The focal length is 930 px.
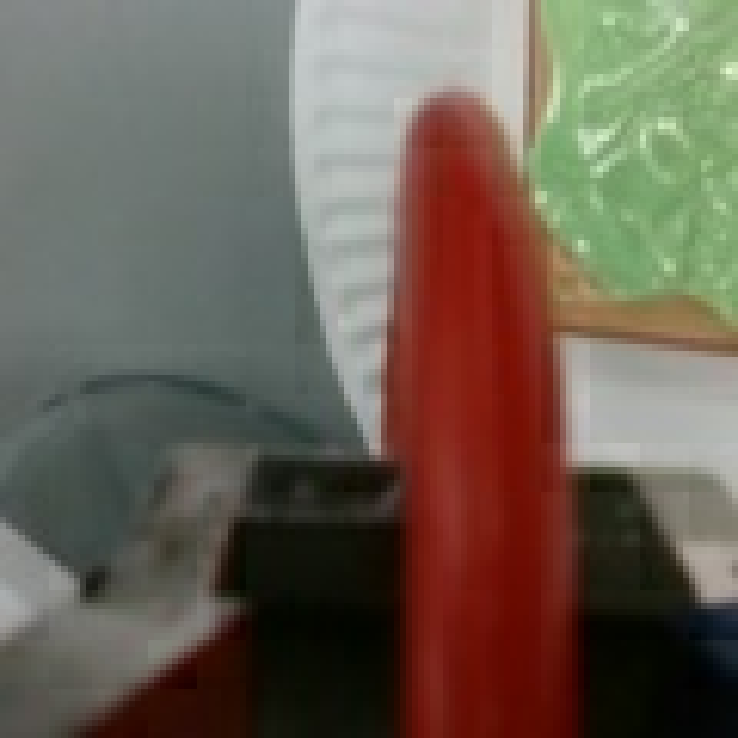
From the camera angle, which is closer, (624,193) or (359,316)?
(624,193)

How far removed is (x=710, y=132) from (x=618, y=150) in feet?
0.047

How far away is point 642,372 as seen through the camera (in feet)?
0.589

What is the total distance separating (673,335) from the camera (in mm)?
157

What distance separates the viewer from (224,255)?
238mm

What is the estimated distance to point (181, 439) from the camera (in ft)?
0.878

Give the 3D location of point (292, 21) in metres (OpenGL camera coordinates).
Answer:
(-0.024, 0.083, -0.207)

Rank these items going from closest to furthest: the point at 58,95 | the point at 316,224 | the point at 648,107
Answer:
1. the point at 648,107
2. the point at 316,224
3. the point at 58,95

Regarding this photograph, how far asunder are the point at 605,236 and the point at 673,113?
0.021 m

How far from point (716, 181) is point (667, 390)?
0.148 feet

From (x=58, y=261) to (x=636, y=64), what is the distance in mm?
185

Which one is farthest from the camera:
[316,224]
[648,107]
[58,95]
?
[58,95]

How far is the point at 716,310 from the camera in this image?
15.0 cm

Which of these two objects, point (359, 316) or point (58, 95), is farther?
point (58, 95)

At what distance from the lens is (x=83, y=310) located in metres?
0.273

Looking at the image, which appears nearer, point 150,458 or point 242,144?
point 242,144

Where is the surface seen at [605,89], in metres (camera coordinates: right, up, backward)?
(0.033, 0.050, -0.151)

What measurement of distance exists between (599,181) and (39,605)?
0.393 feet

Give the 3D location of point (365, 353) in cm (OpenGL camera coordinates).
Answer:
(-0.7, 0.9, -19.7)

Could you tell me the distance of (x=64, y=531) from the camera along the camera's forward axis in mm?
306

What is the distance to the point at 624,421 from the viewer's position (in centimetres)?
18.4

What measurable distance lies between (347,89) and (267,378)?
8.5 centimetres

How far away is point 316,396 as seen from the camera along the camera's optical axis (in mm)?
235
